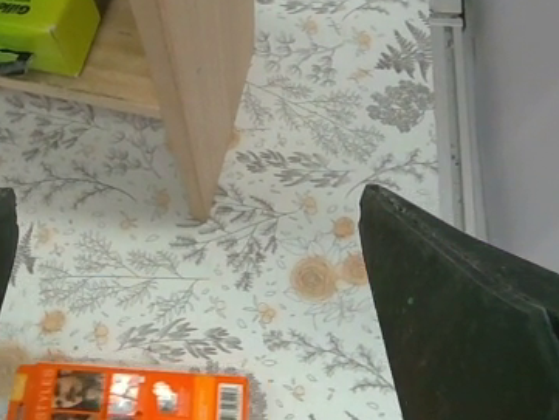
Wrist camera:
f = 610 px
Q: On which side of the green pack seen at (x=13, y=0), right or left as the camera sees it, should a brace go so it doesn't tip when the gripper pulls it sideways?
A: Right
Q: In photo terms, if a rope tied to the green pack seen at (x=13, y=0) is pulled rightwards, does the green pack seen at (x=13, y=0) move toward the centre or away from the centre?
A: Toward the centre
